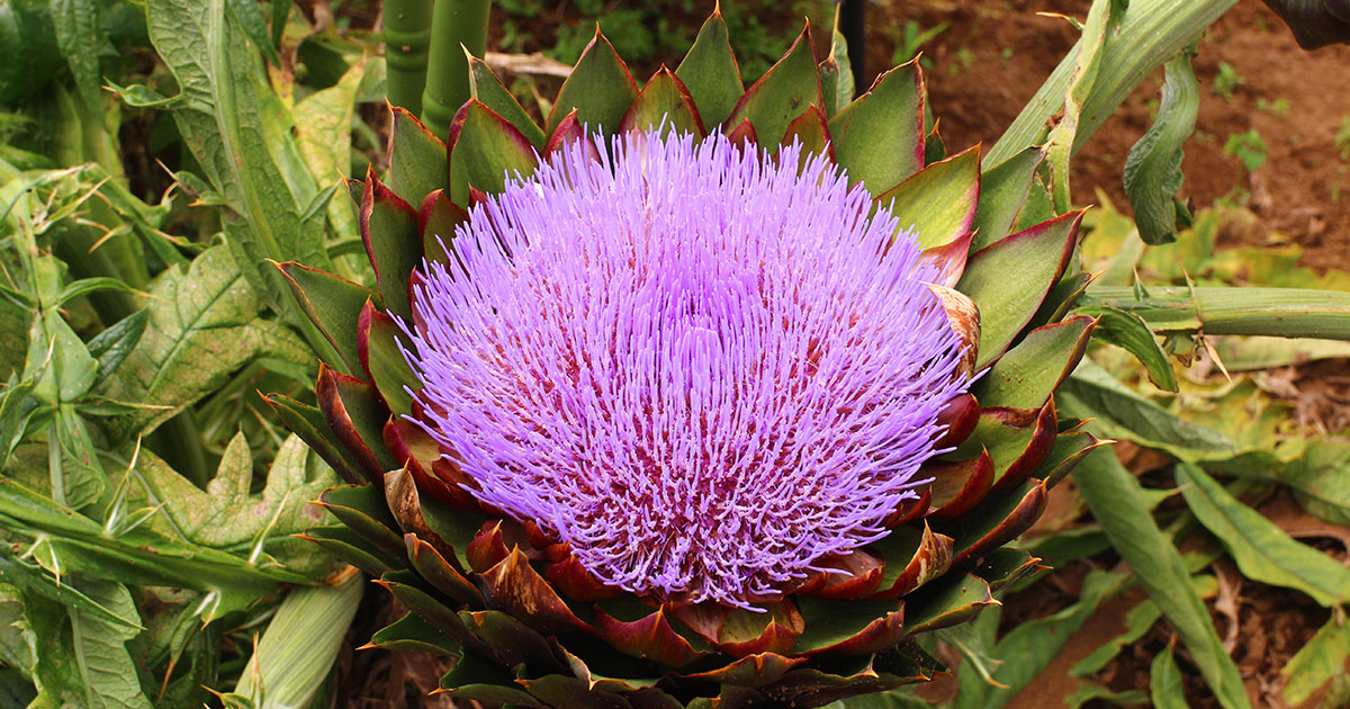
Query: I'd like to know the width of the purple floret. Round it.
Result: approx. 9 centimetres
Query: From this vantage point, how far off is the purple floret? Round it.
Result: approx. 23 centimetres
